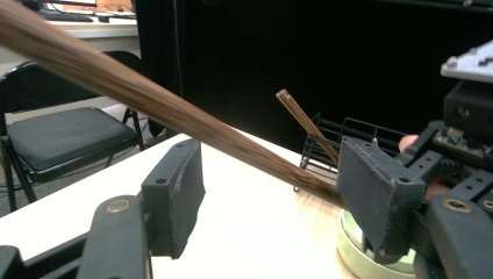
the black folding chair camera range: 86.5 centimetres
